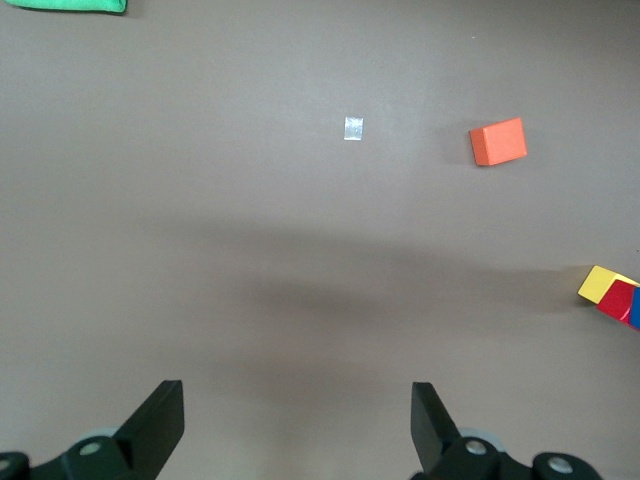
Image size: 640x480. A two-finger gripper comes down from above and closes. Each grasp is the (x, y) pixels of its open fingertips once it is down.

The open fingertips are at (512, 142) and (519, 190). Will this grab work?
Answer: No

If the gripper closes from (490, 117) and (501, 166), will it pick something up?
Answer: Yes

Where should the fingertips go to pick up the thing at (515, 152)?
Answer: [[490, 117], [496, 166]]

